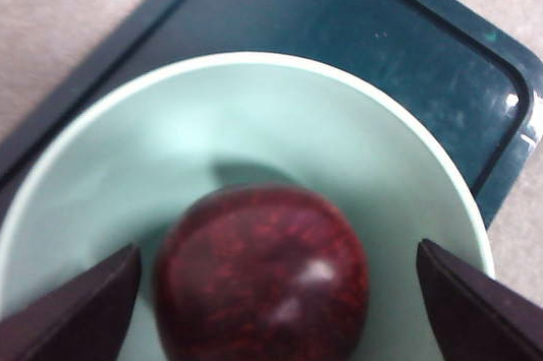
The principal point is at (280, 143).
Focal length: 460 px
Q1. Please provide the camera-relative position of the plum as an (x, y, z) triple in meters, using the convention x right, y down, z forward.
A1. [-0.004, 0.033, 0.104]

